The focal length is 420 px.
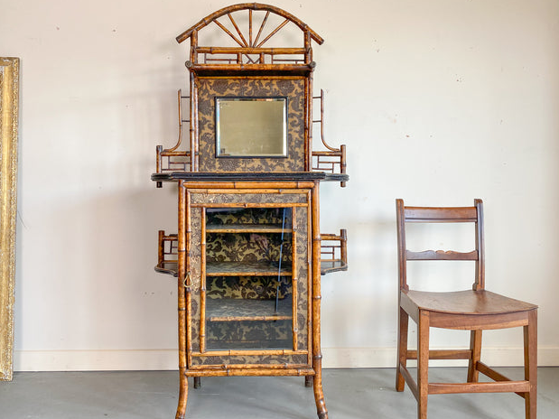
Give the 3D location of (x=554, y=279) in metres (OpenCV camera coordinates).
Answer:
(1.59, 0.40, 2.44)

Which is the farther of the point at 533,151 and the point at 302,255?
the point at 533,151

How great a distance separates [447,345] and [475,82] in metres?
1.51

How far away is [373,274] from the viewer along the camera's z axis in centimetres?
242

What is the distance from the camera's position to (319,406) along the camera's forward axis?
183cm

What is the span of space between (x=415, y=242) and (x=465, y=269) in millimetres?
326

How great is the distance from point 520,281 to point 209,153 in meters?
1.90

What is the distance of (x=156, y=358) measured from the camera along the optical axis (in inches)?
93.1

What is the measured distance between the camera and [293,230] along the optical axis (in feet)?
5.90

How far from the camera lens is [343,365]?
7.86ft

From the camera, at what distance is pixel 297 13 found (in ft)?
7.70

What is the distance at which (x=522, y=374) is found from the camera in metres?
2.30

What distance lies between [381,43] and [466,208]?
103 cm

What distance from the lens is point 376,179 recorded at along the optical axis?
2.40m

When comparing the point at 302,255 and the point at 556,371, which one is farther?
the point at 556,371

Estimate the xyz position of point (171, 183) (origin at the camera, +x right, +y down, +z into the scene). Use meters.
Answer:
(-0.61, -0.15, 2.37)

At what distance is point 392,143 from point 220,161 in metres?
0.99

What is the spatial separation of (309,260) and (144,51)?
4.95ft

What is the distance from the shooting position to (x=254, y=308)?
1860 millimetres

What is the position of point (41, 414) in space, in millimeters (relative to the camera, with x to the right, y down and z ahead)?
(-1074, 925, 1889)

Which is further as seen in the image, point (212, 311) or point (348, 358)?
point (348, 358)
